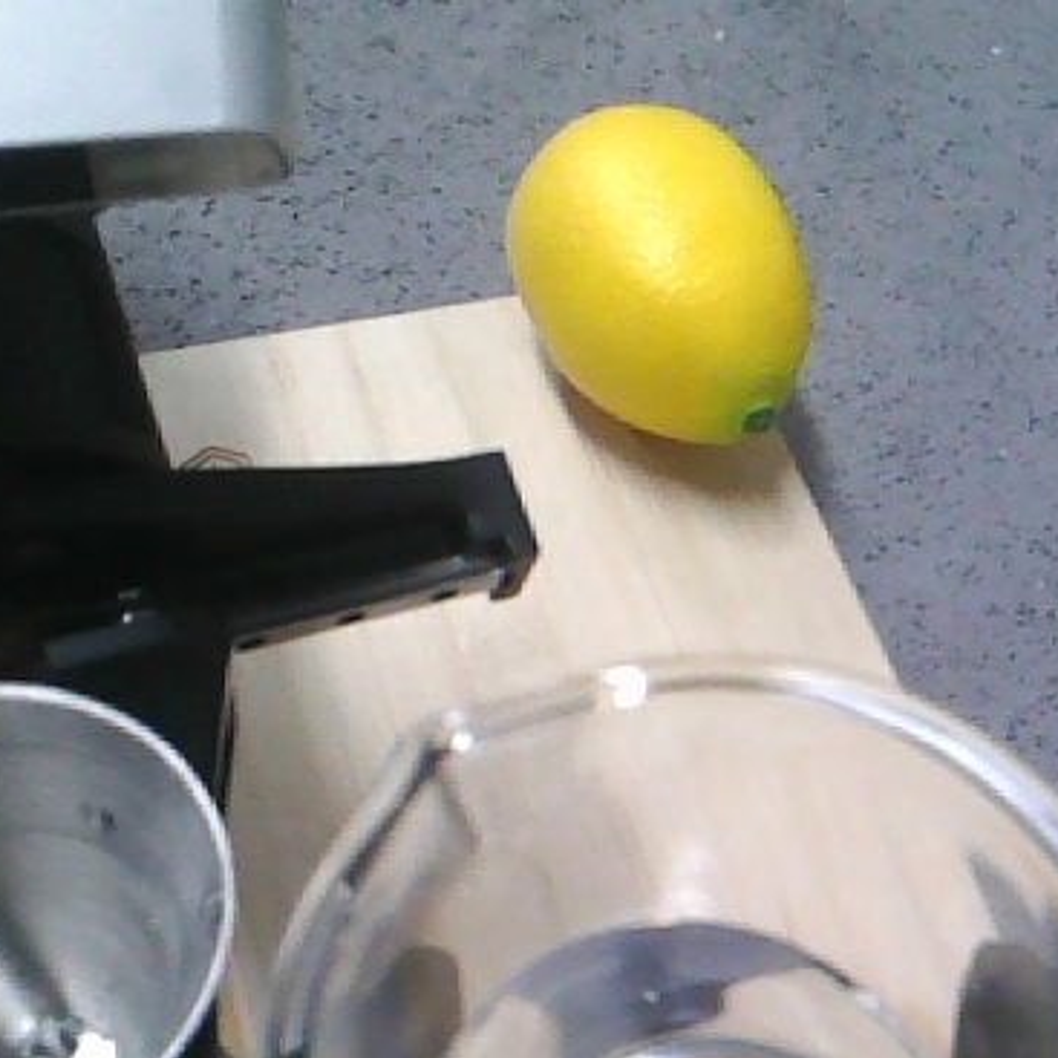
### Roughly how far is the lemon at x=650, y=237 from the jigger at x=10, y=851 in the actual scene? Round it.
0.20 m

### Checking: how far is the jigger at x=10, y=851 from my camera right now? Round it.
0.15 m

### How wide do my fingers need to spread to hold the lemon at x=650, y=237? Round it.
0.06 m

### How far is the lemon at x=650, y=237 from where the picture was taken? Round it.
0.31 m

